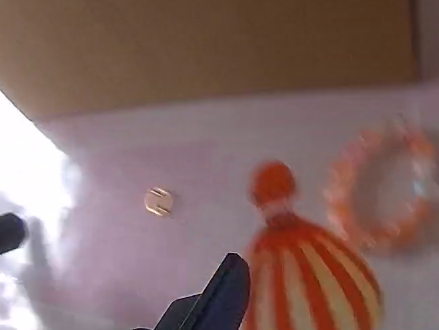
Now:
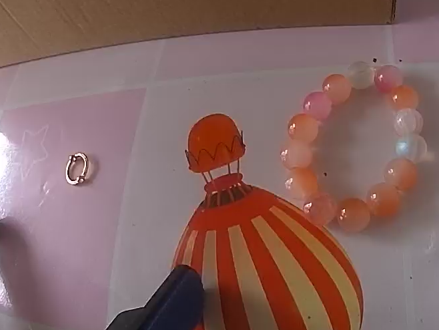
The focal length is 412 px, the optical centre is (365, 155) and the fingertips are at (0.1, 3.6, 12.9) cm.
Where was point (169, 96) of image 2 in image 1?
[236, 145]
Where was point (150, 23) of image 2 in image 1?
[220, 86]
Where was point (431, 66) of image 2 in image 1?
out of view
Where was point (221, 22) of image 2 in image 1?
[278, 86]
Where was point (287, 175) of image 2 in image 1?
[328, 210]
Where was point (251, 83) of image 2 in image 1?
[301, 137]
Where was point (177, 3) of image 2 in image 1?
[240, 71]
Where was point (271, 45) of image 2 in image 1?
[317, 106]
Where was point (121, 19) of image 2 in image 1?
[195, 82]
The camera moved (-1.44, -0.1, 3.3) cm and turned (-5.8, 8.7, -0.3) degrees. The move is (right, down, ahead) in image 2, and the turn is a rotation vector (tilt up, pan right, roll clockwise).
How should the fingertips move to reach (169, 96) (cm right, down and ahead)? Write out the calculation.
Match in image 1: (236, 145)
Lens distortion: too large to triangulate
Depth ≈ 14.3 cm
Right of the camera ≈ -7.5 cm
Down from the camera ≈ -2.2 cm
Offset = (right, down, depth) - fingertips = (-7.5, -2.2, 14.3) - (0.1, 3.6, 12.9) = (-7.6, -5.8, 1.4) cm
Between the fingers? no
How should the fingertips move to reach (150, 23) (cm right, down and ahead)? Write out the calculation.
Match in image 1: (220, 86)
Lens distortion: too large to triangulate
Depth ≈ 14.4 cm
Right of the camera ≈ -8.7 cm
Down from the camera ≈ -5.4 cm
Offset = (right, down, depth) - fingertips = (-8.7, -5.4, 14.4) - (0.1, 3.6, 12.9) = (-8.8, -9.0, 1.5) cm
Between the fingers? no
